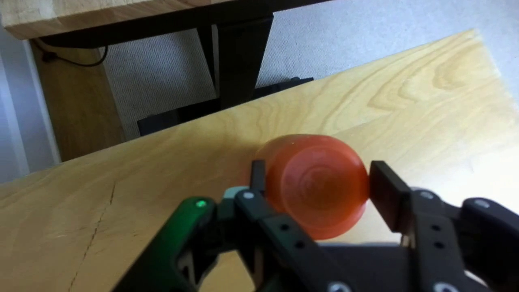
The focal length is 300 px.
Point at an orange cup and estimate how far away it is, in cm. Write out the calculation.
Pixel: (316, 179)
Opposite edges: (303, 134), (330, 237)
Apparent span = sqrt((330 - 303)^2 + (237 - 134)^2) = 106 px
Physical span: about 5.8 cm
Distance from the camera = focal length * physical span / apparent span = 300 * 5.8 / 106 = 16.4 cm
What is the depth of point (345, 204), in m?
0.159
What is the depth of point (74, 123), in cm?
105.9
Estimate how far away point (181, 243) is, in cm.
9.2
